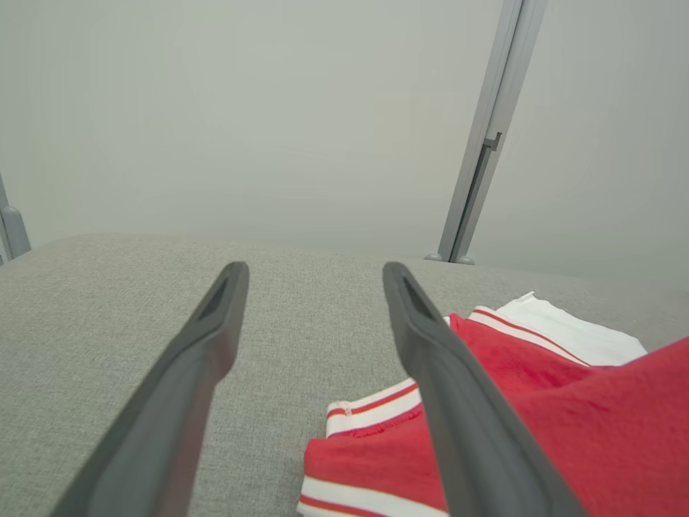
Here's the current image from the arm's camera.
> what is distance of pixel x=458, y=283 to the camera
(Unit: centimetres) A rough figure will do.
41 cm
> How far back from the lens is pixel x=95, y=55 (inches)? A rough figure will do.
23 in
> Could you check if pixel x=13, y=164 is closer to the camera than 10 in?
no
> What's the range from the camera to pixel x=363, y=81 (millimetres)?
610 mm
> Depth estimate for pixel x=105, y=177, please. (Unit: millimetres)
694 mm
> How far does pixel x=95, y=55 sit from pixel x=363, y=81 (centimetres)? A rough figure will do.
49 cm
